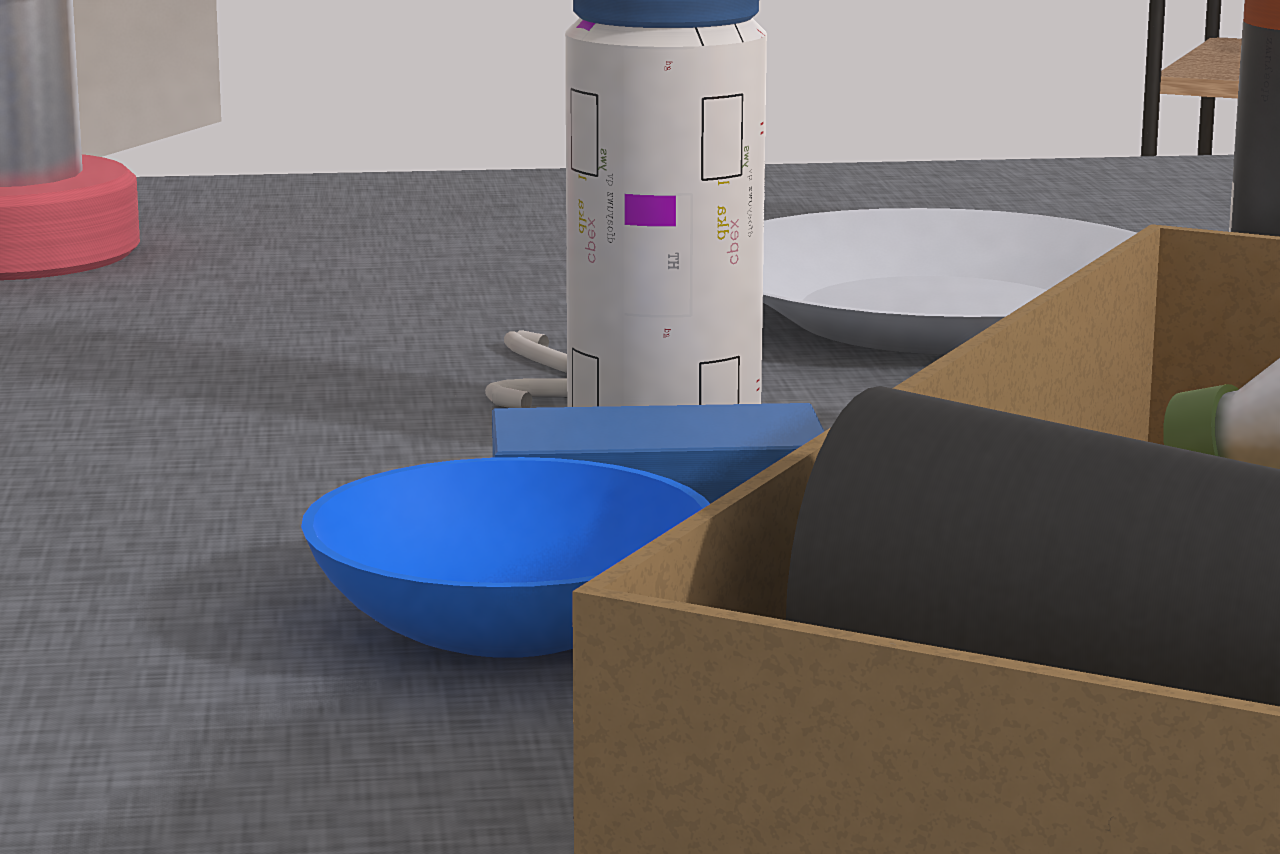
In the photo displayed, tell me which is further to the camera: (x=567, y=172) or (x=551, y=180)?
(x=551, y=180)

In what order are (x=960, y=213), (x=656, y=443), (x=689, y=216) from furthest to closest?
(x=960, y=213)
(x=689, y=216)
(x=656, y=443)

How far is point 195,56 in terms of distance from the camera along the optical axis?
237.52 inches

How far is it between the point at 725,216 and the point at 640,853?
0.34 m

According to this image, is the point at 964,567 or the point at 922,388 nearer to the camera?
the point at 964,567

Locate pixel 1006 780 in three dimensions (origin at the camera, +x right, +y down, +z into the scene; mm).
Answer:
(65, 62, 464)

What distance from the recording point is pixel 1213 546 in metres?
0.50

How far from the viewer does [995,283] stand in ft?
3.48

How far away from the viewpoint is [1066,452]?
52.1 centimetres

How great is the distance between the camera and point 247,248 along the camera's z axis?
1139mm

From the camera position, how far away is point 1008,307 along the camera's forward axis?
1.02 m

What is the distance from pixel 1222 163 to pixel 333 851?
0.88 m

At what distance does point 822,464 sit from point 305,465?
1.099ft

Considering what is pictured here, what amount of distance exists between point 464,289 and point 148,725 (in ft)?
1.50

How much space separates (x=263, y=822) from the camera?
1.890ft

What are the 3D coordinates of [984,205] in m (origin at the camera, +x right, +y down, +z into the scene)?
(0.161, -0.104, 1.232)

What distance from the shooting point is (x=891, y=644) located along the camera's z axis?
47.0 cm

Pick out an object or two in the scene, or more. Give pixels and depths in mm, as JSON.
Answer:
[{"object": "bowl", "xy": [487, 544], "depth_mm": 727}, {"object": "jar", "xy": [665, 202], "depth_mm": 806}]
